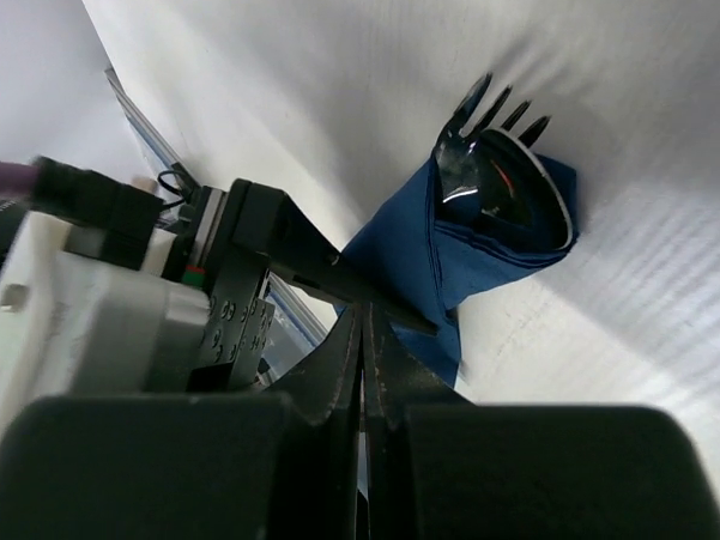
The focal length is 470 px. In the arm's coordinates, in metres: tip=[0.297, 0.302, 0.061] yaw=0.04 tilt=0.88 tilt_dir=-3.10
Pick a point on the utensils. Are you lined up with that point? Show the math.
Utensils: pixel (491, 163)
Spot straight below the gripper: (440, 259)
Offset right in the image ≈ 0.008 m
Offset up in the image ≈ 0.045 m
Image right, in the arm's axes = (cos(yaw), sin(yaw)) = (cos(0.04), sin(0.04)) = (0.999, 0.040)
Image up, in the arm's axes = (-sin(yaw), cos(yaw)) = (-0.040, 0.999)
Move = offset right × image right + offset up × image up = 0.008 × (0.999, 0.040) + 0.045 × (-0.040, 0.999) = (0.006, 0.045) m
New position = tip + move = (0.297, 0.302) + (0.006, 0.045) = (0.303, 0.347) m
Length of the move = √(0.006² + 0.045²) = 0.045 m
Lined up (within 0.02 m)? 0.045 ≥ 0.02, so no
